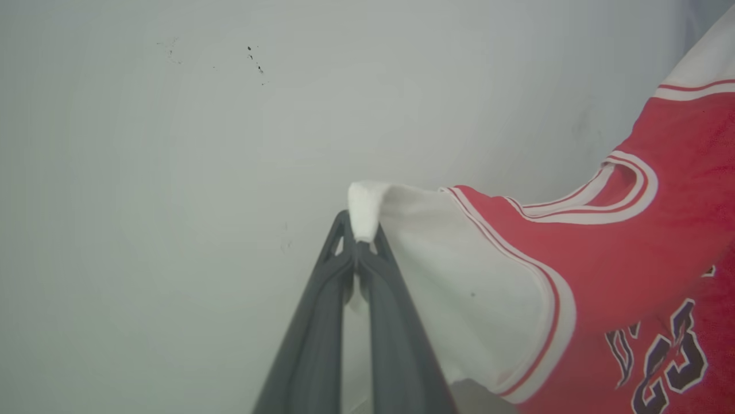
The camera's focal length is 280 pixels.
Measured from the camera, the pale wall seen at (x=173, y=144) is 36 cm away.
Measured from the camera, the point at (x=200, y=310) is 43 cm away.
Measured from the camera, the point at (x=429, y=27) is 43 cm away.
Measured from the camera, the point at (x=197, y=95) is 35 cm away.
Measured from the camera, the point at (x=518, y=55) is 49 cm away.
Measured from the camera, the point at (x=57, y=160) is 31 cm away.
